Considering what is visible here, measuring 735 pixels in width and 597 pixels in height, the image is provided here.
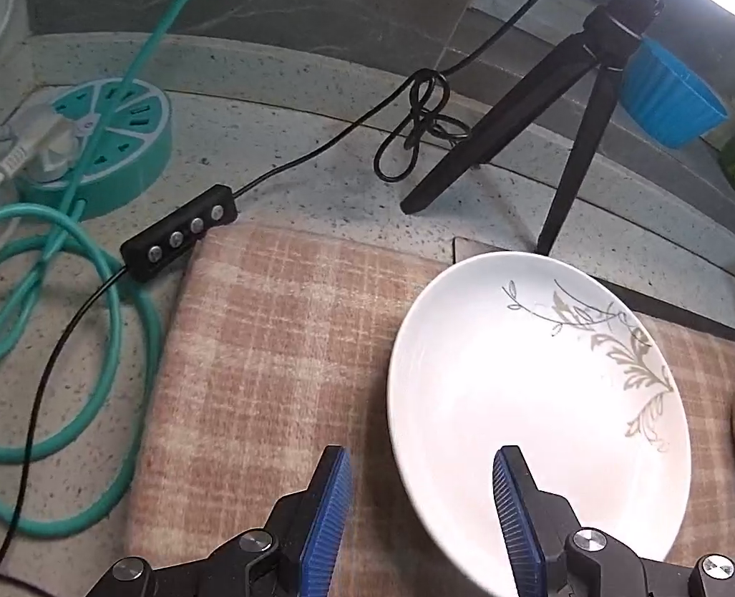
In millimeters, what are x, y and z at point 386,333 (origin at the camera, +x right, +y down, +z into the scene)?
(9, 17, 210)

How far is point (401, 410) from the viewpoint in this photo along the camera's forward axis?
15.9cm

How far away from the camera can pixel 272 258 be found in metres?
0.216

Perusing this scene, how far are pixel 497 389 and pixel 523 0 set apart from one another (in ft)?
1.203

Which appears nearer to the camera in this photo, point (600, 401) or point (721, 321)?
point (600, 401)

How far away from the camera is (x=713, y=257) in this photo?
409mm

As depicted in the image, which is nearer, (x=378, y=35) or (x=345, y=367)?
(x=345, y=367)

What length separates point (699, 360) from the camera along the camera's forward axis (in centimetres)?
27.6

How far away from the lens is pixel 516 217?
1.099 ft

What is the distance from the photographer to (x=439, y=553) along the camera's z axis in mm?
161

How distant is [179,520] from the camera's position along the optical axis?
14.1 cm

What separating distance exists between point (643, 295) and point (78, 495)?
0.430 m

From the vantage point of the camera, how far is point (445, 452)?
175 millimetres

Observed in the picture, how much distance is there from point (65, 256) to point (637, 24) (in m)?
0.340

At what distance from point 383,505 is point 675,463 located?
166 millimetres

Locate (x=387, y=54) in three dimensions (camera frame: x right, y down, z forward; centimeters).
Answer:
(1.0, -18.4, 29.5)

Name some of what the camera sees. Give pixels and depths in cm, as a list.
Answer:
- checked cloth [287,333]: 19.6 cm
- glossy white leaf-patterned plate [539,397]: 21.5 cm
- checked mat [287,369]: 18.7 cm

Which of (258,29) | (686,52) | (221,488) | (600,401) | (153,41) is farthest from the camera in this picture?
(686,52)
